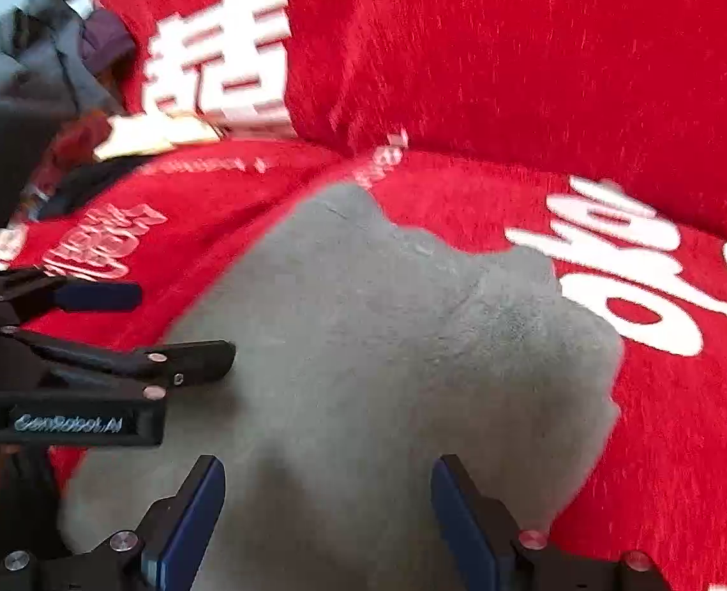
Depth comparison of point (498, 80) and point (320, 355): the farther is point (498, 80).
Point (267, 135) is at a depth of 0.578 metres.
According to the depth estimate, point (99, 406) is 0.090 metres from the camera.
